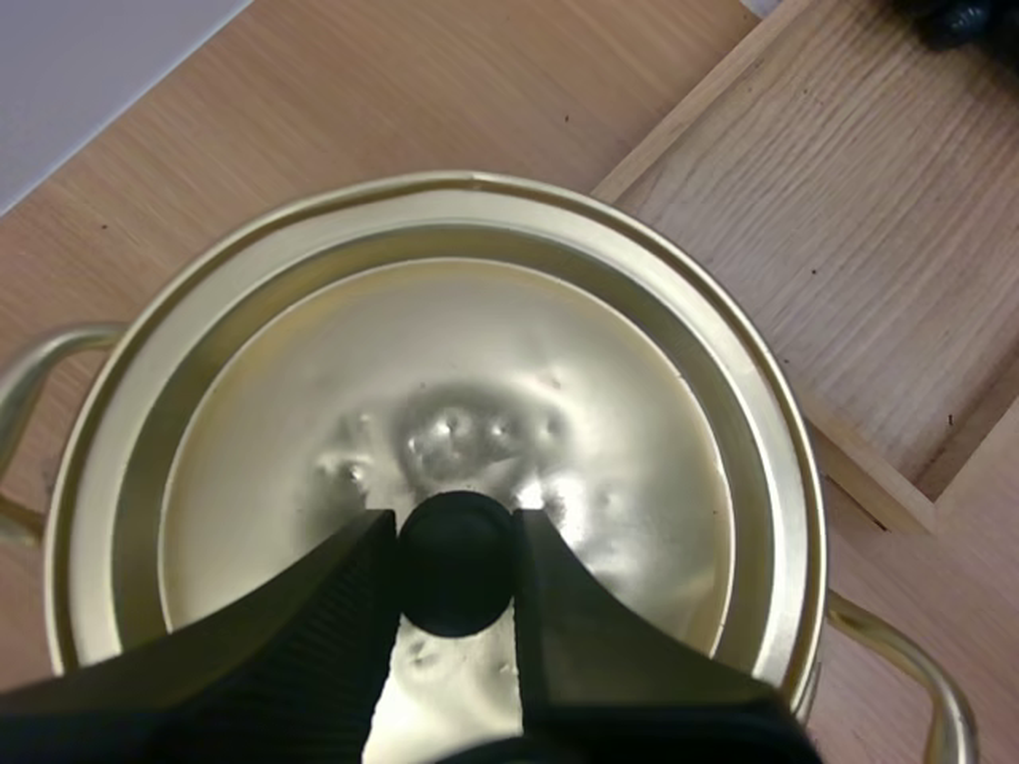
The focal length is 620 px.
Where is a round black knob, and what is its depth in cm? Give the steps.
Position in the image: (456, 562)
Edges: (457, 491), (457, 637)
Size in the image = 637 - 491 = 146 px
Real size ≈ 2.9 cm
Depth = focal length · real size / size in the image = 620 · 2.9 / 146 = 12.3 cm
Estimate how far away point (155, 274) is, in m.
0.216
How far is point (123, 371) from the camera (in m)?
0.132
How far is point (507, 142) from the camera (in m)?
0.232
